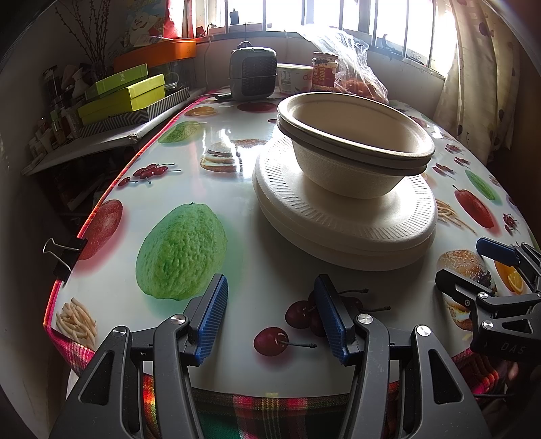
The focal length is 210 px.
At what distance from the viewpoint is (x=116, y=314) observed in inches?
4.15

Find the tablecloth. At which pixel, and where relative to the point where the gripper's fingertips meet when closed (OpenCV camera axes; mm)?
(237, 189), offset (-29, -70, 60)

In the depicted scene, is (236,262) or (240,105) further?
(240,105)

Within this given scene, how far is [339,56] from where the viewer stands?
1.342ft

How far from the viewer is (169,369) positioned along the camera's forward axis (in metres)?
0.049

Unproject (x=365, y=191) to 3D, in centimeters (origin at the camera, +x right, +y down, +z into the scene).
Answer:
(7.1, -2.6, 14.0)

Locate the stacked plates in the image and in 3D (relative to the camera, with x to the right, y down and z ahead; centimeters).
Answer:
(345, 223), at (5.1, -0.2, 13.4)

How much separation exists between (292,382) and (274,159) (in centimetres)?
16.8

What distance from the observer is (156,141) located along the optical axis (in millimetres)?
278

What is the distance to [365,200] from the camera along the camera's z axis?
0.159m

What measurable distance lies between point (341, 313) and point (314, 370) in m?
0.043

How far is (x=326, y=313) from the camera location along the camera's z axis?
0.091 metres

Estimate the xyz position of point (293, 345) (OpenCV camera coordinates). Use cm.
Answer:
(1.3, 6.6, 10.1)

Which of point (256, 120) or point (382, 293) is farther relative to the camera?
point (256, 120)

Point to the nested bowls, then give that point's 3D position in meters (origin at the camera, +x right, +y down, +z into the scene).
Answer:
(355, 149), at (0.048, -0.043, 0.102)

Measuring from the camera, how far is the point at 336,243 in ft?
0.400

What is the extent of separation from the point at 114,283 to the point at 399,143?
270mm

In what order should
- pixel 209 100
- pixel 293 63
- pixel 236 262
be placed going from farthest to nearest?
pixel 293 63 → pixel 209 100 → pixel 236 262

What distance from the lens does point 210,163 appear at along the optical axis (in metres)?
0.223

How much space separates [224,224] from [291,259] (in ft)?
0.197
